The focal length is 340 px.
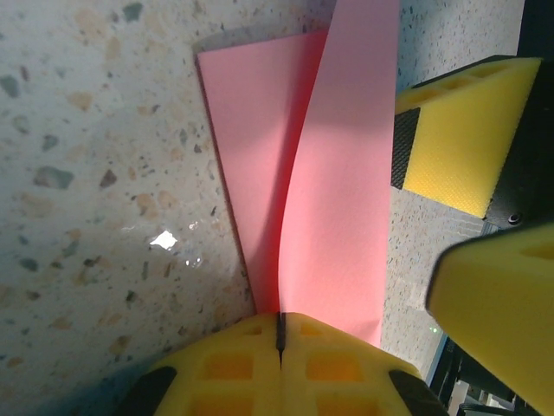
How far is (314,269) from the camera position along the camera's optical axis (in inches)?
3.89

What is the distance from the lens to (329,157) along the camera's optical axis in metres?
0.093

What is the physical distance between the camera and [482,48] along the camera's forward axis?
0.252m

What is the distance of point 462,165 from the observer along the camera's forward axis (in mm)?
120

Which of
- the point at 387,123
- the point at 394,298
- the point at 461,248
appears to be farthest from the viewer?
the point at 394,298

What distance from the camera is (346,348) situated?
0.231ft

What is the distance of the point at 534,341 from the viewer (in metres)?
0.046

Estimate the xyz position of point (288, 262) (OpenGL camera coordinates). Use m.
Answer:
(0.003, -0.015, -0.091)

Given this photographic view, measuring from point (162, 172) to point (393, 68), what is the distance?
0.245 ft

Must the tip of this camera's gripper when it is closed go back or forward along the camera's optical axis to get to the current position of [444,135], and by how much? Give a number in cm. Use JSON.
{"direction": "forward", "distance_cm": 2.2}

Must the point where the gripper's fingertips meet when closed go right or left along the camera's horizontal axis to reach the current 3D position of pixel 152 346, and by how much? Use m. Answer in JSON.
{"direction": "left", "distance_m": 0.026}

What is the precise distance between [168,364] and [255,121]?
2.07 inches

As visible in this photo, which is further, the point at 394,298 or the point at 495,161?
the point at 394,298

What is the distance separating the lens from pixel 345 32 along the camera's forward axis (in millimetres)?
87

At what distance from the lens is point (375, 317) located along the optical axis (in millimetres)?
128

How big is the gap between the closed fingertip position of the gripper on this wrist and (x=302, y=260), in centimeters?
2.0

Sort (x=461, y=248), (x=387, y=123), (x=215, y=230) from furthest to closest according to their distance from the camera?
(x=387, y=123), (x=215, y=230), (x=461, y=248)

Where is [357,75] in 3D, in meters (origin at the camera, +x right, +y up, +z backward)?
(0.022, 0.036, -0.092)

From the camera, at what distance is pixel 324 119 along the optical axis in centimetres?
8.9

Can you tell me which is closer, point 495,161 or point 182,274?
point 182,274

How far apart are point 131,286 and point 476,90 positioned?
11.5 centimetres

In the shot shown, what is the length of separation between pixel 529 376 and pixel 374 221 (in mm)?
66

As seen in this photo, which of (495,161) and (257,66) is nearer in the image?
(257,66)

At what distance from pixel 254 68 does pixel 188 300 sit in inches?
2.03

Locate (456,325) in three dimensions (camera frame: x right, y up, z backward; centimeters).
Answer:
(2.9, -1.9, -5.5)

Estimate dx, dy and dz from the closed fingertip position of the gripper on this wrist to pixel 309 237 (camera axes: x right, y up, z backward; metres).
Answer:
(0.008, 0.026, -0.001)

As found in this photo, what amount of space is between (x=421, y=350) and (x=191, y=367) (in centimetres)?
27.6
